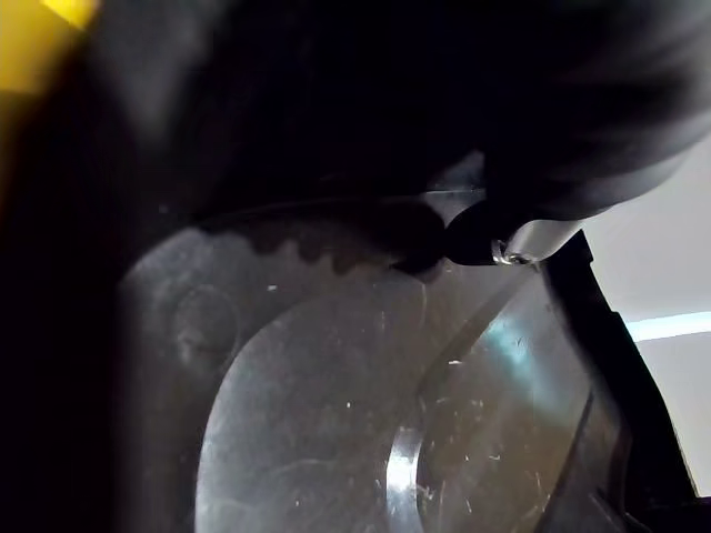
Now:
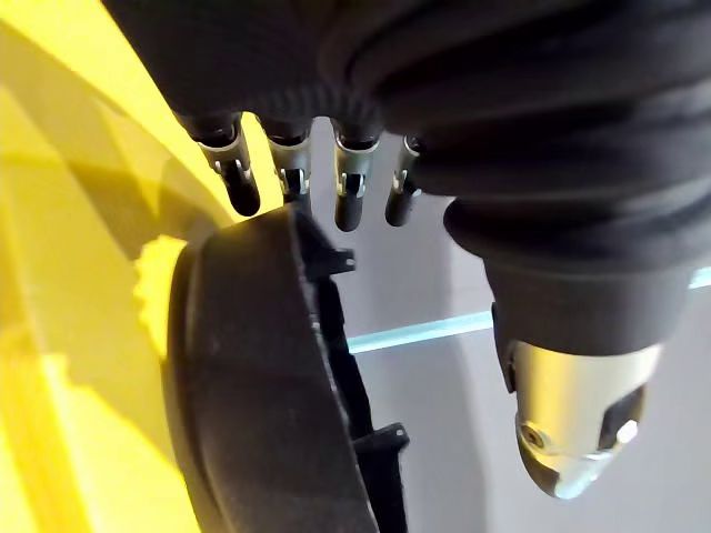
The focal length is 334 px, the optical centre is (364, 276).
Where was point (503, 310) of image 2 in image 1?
on the gripper
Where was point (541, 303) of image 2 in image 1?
on the gripper
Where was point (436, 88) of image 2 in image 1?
on the gripper
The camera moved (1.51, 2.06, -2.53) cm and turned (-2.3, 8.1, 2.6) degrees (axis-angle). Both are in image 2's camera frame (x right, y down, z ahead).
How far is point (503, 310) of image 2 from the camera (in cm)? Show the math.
Match in image 1: it moves with the camera, so can't triangulate
Estimated depth: about 8.5 cm
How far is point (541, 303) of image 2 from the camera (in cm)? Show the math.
Match in image 1: it moves with the camera, so can't triangulate
Estimated depth: about 7.4 cm
